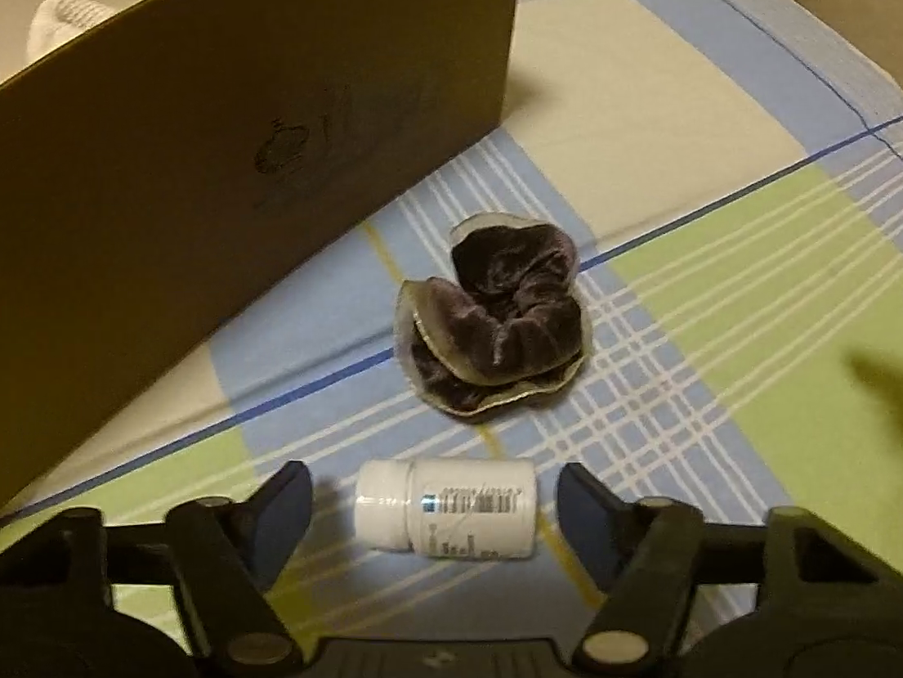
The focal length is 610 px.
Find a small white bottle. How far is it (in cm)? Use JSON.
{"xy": [447, 517], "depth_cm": 14.6}
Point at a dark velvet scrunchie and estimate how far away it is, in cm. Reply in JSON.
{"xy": [496, 323], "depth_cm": 17.1}
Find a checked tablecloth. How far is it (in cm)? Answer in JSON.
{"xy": [741, 331], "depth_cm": 20.6}
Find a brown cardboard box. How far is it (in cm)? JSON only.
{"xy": [153, 192], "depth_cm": 13.9}
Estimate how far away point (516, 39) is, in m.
0.296
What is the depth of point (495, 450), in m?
0.182
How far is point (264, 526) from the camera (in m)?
0.112
